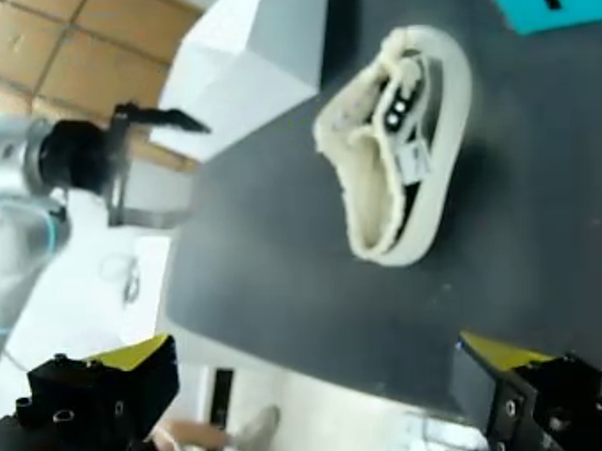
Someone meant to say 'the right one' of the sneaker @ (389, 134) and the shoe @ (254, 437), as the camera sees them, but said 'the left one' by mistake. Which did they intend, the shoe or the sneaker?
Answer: The sneaker.
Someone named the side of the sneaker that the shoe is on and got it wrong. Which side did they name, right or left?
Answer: Right.
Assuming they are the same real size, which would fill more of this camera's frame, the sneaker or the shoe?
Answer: The sneaker.
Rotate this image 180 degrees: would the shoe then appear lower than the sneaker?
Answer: No.
